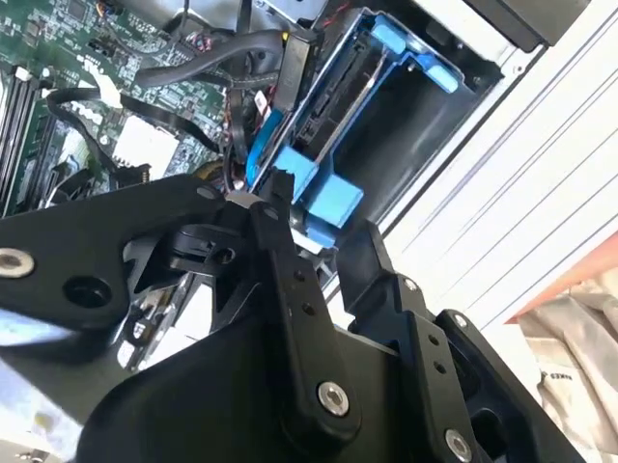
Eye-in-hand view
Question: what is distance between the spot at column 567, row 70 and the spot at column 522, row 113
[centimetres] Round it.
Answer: 5

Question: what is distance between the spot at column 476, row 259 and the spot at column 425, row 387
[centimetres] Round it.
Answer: 38

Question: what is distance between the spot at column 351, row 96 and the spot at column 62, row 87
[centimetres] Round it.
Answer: 26

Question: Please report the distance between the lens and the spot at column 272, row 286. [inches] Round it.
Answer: 3

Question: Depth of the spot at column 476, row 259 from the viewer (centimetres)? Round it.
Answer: 42

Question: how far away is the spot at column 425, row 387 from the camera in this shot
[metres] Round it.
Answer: 0.08

